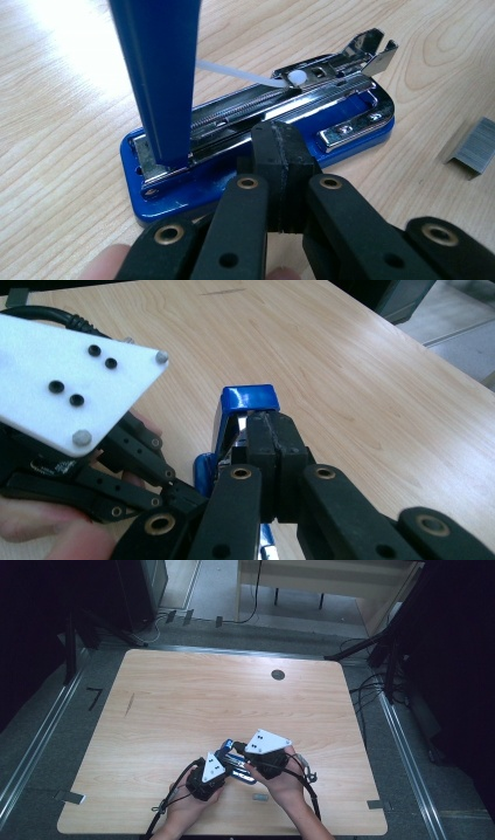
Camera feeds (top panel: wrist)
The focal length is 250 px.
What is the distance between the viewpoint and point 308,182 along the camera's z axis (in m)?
0.070

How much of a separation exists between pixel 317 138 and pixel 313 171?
4.2 centimetres

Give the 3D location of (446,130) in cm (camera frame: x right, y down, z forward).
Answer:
(10.7, -0.5, 13.4)

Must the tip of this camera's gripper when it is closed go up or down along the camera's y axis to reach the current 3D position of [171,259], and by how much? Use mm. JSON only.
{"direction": "down", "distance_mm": 16}

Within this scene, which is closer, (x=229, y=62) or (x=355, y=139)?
(x=355, y=139)

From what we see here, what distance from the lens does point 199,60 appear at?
0.545 feet

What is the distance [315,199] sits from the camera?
0.063m

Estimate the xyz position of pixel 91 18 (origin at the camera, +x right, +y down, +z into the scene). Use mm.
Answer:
(-121, -95, 195)

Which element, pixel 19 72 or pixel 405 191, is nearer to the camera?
pixel 405 191

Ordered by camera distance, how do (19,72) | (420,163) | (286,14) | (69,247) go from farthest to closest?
(286,14), (19,72), (420,163), (69,247)

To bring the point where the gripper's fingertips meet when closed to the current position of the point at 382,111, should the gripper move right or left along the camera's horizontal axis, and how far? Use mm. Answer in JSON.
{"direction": "right", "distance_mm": 55}

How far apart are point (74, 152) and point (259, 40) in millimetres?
134

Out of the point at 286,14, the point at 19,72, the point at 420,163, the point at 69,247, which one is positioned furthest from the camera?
the point at 286,14

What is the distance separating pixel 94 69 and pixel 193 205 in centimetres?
12.0

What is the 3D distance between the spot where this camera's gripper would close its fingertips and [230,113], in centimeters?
2.5

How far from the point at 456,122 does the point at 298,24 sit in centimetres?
12.0

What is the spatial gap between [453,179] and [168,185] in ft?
0.425

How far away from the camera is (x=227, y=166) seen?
109mm

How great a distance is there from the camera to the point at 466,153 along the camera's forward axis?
0.118 meters

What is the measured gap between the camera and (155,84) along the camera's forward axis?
0.218 ft

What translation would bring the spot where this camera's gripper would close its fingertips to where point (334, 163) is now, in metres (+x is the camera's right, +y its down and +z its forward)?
(0.032, 0.005, 0.010)

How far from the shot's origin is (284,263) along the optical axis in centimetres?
9.7

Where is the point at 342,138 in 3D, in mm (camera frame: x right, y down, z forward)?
(43, -1, 113)

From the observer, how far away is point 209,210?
0.106 m

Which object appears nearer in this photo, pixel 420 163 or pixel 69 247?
pixel 69 247

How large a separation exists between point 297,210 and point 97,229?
0.275ft

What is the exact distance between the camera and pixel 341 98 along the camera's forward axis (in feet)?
0.380
